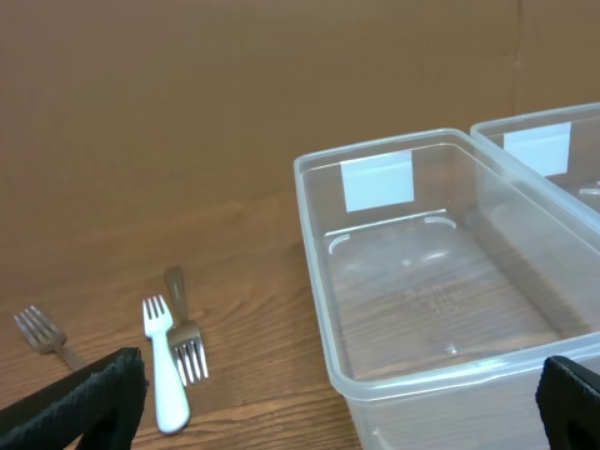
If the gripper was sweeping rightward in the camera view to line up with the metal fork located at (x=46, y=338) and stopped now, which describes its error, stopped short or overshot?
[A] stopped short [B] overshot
B
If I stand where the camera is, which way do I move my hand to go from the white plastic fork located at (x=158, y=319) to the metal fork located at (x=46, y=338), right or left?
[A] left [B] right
A
